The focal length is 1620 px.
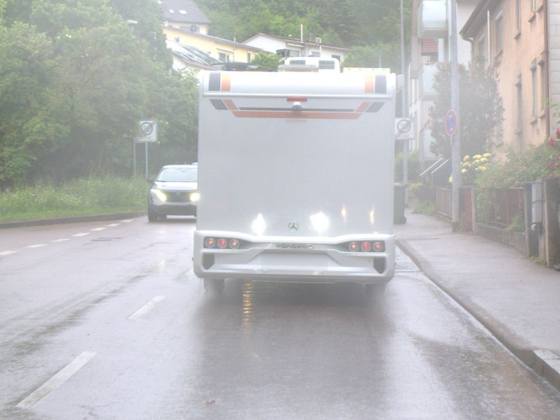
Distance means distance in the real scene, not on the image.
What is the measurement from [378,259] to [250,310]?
1.49 m

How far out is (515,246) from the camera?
2810cm

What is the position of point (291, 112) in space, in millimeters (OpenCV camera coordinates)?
(129, -1050, 17563)

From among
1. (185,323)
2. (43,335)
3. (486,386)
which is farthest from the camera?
(185,323)

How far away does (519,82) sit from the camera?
162 ft

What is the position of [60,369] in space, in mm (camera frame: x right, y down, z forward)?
(-1644, 1187, 12134)

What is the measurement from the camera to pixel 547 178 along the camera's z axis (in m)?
28.8

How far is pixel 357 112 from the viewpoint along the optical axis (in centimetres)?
1754

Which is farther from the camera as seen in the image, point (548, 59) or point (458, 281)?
point (548, 59)

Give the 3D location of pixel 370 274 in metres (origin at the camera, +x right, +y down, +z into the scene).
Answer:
(0.98, 0.69, 17.54)

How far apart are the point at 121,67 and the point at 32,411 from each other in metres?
39.8

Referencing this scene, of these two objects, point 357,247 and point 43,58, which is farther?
point 43,58

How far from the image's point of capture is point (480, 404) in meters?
10.6

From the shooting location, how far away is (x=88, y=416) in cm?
1002

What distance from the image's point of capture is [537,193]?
1089 inches

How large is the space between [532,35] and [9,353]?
35.4 metres

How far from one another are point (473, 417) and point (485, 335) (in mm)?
4515

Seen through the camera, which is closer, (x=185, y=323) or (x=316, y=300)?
(x=185, y=323)

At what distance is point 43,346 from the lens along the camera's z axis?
13473 millimetres

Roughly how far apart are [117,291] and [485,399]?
29.4 feet

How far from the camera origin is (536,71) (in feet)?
151

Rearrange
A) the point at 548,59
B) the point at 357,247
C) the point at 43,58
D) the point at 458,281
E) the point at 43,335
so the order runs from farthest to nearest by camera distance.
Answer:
the point at 43,58 → the point at 548,59 → the point at 458,281 → the point at 357,247 → the point at 43,335

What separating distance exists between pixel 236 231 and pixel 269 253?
1.39ft
